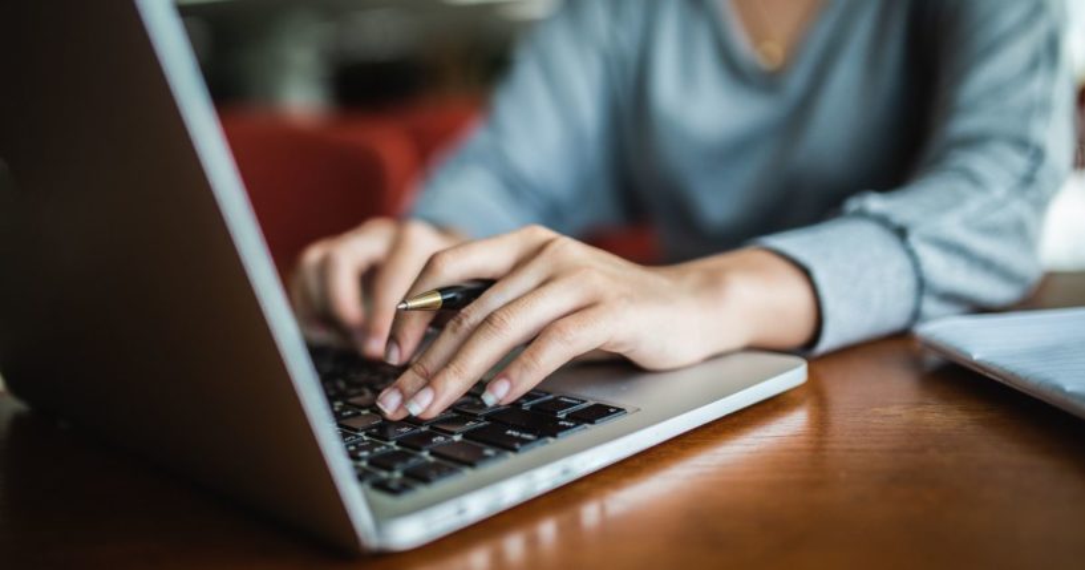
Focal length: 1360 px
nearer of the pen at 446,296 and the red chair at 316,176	The pen
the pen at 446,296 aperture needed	1.0cm
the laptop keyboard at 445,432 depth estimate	59.7cm
